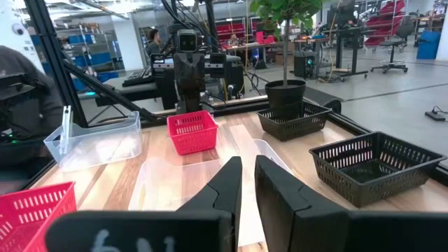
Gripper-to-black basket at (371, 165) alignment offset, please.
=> right by 9.8 inches, down by 5.9 inches
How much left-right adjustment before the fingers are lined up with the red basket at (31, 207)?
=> left by 12.8 inches
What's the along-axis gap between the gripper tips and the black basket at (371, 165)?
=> 10.2 inches
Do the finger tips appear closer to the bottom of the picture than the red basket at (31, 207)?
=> no
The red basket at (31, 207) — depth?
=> 14.4 inches
